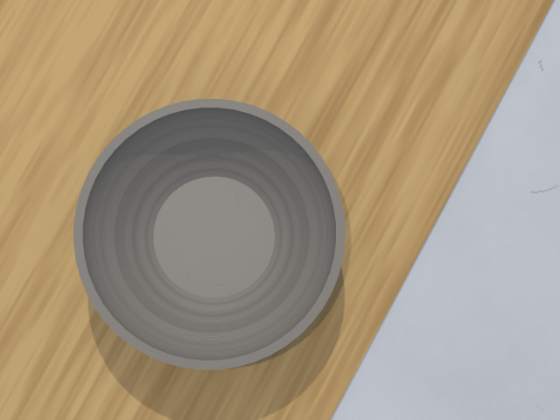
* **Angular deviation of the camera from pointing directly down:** 5 deg
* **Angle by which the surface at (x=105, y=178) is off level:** 60 deg
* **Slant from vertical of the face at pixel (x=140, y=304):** 42 deg
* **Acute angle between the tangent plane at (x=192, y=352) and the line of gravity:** 30 deg
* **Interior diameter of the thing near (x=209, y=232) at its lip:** 89 mm
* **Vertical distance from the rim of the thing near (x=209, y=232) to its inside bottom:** 25 mm
